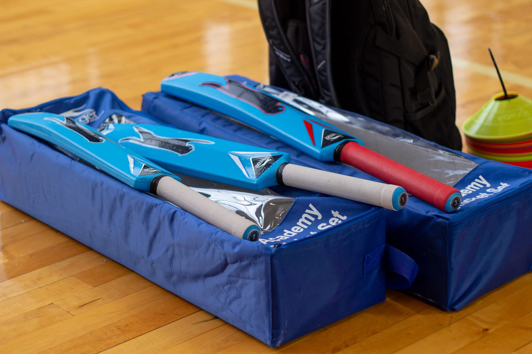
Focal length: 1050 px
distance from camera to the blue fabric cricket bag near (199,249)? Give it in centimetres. approx. 204 cm
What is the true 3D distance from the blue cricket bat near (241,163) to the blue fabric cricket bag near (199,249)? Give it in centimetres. approx. 27 cm
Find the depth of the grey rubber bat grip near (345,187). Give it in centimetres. approx. 207 cm
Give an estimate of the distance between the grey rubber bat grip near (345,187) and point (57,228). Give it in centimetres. approx. 71 cm
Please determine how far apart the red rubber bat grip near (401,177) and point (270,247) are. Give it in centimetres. approx. 37 cm
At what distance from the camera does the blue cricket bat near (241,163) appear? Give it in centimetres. approx. 223 cm
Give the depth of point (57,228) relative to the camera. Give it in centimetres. approx. 239 cm
